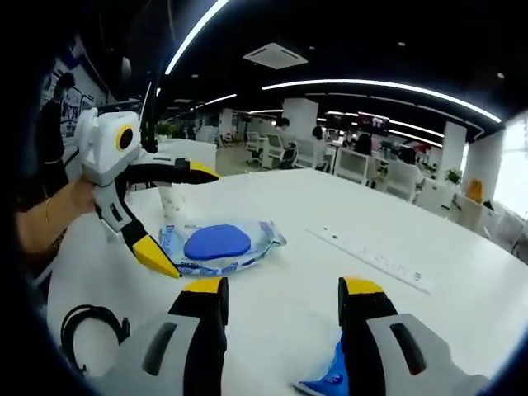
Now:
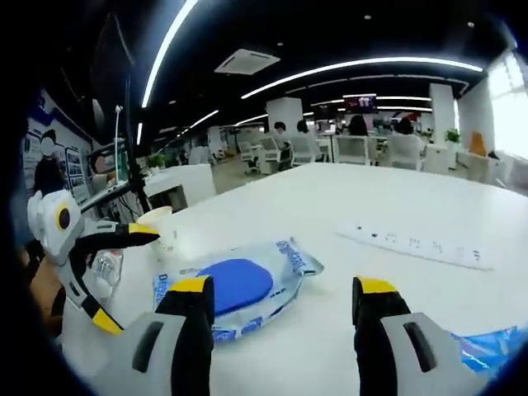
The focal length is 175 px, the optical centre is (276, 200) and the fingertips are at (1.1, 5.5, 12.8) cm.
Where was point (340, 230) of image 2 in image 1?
[310, 227]
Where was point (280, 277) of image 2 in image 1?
[256, 243]
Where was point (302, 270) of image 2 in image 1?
[272, 240]
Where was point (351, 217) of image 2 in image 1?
[327, 221]
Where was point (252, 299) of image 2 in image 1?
[234, 252]
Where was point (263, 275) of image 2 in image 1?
[244, 238]
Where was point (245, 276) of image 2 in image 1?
[232, 237]
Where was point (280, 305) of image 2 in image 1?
[250, 258]
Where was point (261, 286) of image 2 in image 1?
[242, 245]
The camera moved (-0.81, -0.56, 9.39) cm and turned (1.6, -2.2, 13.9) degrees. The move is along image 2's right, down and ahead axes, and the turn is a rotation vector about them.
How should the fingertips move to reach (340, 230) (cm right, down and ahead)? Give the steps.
Same point in image 1: (310, 227)
Lens distortion: too large to triangulate
Depth by eye ≈ 30.1 cm
Right of the camera ≈ 11.7 cm
Down from the camera ≈ 5.6 cm
From the fingertips = (right, down, depth) - fingertips = (11.7, 5.6, 30.1) - (1.1, 5.5, 12.8) = (10.6, 0.1, 17.3) cm
Between the fingers? no
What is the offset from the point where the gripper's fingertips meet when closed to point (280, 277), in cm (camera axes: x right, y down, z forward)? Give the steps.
Same point in image 1: (256, 243)
Lens distortion: too large to triangulate
Depth by eye ≈ 18.4 cm
Right of the camera ≈ 0.4 cm
Down from the camera ≈ 8.8 cm
From the fingertips = (right, down, depth) - fingertips = (0.4, 8.8, 18.4) - (1.1, 5.5, 12.8) = (-0.7, 3.3, 5.6) cm
Between the fingers? no
